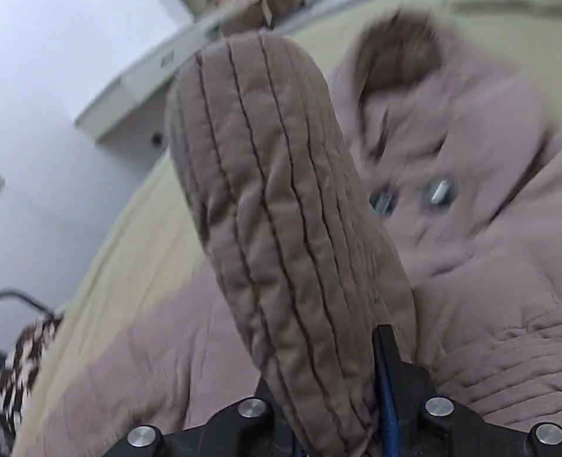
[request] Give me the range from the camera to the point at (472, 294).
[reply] 185 millimetres
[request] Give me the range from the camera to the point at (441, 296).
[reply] 199 millimetres
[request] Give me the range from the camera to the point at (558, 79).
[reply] 314 millimetres
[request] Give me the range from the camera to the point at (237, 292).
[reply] 76 millimetres
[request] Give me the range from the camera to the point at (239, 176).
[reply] 75 millimetres
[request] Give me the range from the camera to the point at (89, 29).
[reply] 1888 millimetres
